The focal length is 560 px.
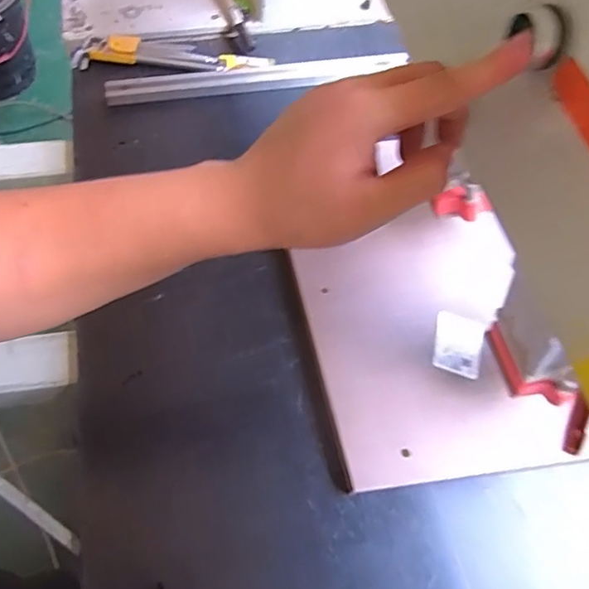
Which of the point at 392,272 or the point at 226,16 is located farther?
the point at 226,16

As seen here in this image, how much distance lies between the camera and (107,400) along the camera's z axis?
573mm

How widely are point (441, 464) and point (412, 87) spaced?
38.9 cm

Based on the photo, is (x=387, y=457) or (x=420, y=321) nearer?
(x=387, y=457)

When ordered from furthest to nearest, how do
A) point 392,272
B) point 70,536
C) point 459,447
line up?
1. point 392,272
2. point 459,447
3. point 70,536

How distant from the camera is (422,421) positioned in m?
0.583

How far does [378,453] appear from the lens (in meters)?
0.567

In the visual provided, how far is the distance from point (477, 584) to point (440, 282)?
0.268m

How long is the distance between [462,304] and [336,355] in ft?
0.476

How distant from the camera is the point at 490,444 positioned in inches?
22.85

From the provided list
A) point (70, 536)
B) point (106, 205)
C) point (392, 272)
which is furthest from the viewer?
point (392, 272)

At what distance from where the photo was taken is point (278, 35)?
814 mm

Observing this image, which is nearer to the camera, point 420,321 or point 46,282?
point 46,282

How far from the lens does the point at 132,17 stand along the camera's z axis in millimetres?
768

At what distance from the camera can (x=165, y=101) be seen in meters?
0.730

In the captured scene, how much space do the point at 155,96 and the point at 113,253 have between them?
0.492 m

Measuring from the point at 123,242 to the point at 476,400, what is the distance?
0.412m

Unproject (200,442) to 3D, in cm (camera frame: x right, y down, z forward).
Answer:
(-9.6, 14.2, 57.2)

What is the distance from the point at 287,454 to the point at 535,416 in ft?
0.760

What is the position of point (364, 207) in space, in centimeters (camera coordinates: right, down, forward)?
(3.3, -4.4, 28.3)

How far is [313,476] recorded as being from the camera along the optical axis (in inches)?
22.04

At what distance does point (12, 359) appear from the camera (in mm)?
563

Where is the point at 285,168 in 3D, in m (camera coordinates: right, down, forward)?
(-0.005, -0.064, 0.283)
